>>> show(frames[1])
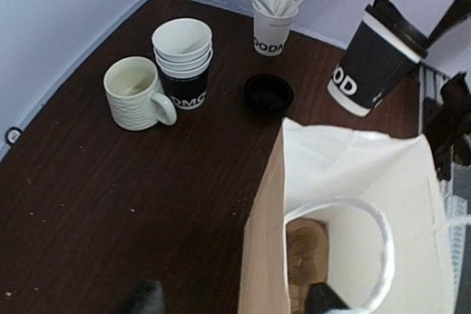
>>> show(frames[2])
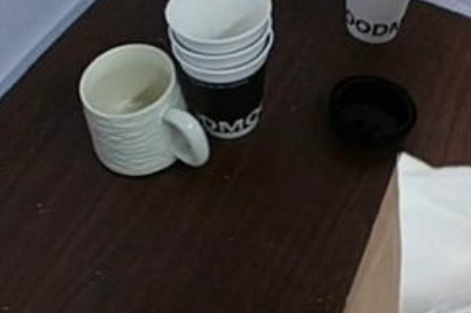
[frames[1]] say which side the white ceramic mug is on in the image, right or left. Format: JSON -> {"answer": "left"}
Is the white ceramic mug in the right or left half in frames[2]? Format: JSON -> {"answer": "left"}
